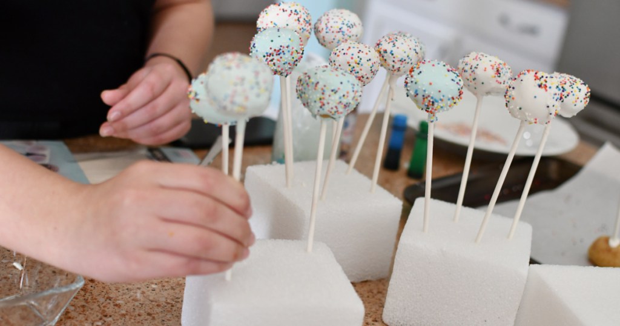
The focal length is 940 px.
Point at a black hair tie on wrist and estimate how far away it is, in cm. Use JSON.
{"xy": [174, 59], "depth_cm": 96.3}
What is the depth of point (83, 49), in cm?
95.4
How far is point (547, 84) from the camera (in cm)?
63.7
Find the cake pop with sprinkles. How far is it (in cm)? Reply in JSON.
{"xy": [238, 85], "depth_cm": 54.8}
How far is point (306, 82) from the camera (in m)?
0.607
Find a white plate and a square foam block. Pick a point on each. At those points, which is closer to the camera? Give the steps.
White plate: at (489, 126), depth: about 117.1 cm
Square foam block: at (275, 291), depth: about 59.6 cm
Comparison: 59.6 < 117.1
Closer to the camera: square foam block
